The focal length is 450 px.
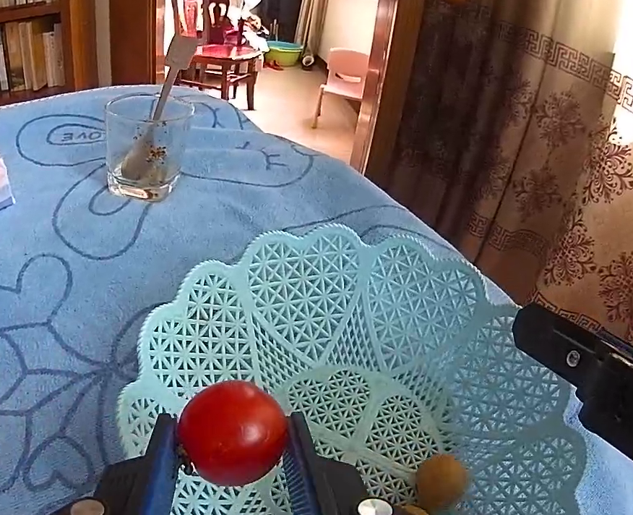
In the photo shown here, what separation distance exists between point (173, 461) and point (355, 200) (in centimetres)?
29.3

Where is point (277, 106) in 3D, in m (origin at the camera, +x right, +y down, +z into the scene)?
(-0.240, -1.069, 3.025)

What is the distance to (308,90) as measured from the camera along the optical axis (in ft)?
11.462

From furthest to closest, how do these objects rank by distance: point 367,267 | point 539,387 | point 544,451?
point 367,267
point 539,387
point 544,451

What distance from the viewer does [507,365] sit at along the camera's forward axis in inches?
8.93

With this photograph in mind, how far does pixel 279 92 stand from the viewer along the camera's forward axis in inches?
129.76

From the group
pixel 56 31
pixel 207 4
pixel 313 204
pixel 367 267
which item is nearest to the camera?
pixel 367 267

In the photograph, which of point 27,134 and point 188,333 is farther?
point 27,134

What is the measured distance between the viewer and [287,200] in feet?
1.210

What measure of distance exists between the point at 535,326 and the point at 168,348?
0.510ft

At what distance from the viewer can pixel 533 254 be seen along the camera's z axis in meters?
0.896

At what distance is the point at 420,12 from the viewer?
61.3 cm

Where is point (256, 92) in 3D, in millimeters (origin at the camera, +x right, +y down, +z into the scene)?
(-414, -1256, 3207)

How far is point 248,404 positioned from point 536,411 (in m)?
0.172

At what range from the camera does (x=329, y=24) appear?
158.47 inches

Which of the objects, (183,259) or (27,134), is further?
(27,134)

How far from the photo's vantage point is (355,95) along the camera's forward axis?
2.724 metres

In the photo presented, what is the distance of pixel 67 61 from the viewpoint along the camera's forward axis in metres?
0.944

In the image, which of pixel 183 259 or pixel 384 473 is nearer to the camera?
pixel 384 473

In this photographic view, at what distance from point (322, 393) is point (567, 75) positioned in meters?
0.768

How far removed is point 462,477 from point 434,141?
0.965m

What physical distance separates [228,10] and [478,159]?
2425 millimetres

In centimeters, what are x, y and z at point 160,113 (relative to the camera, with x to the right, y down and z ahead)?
(-12.9, -12.7, 35.5)
